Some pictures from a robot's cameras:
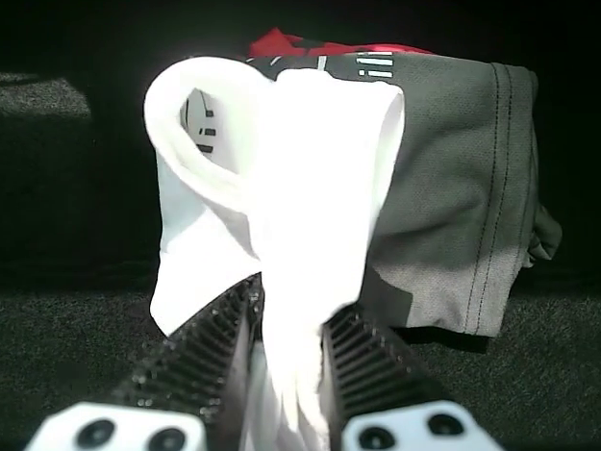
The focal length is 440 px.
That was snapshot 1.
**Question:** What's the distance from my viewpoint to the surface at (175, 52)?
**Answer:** 273 mm.

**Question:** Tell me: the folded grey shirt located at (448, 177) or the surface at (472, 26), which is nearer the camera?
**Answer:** The folded grey shirt located at (448, 177).

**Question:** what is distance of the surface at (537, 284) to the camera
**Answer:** 296 mm.

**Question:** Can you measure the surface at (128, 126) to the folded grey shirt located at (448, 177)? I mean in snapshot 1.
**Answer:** 193 mm.

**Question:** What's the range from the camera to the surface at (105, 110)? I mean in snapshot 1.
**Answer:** 270 mm.

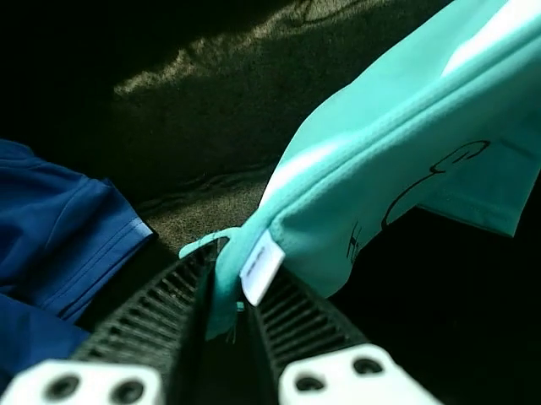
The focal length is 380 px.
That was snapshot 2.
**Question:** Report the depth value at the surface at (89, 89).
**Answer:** 327 mm.

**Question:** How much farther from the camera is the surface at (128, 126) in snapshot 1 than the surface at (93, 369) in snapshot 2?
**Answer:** 198 mm.

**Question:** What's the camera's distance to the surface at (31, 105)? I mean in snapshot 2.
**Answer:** 334 mm.

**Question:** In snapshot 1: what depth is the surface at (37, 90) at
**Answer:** 266 mm.

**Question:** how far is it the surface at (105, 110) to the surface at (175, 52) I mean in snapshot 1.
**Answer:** 56 mm.

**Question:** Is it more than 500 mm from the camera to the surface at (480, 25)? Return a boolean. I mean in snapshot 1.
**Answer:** False

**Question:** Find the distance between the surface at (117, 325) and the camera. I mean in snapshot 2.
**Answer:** 89 mm.

